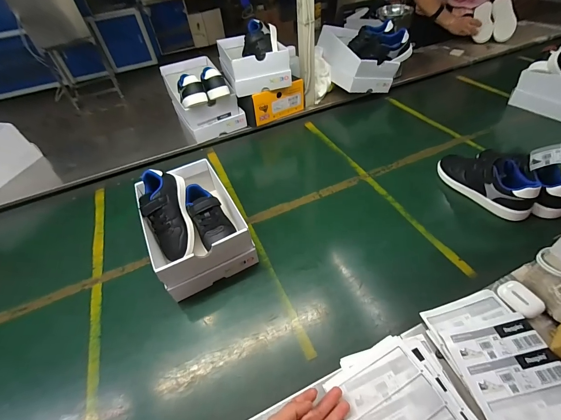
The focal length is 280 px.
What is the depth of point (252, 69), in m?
0.89
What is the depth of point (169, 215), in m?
0.56
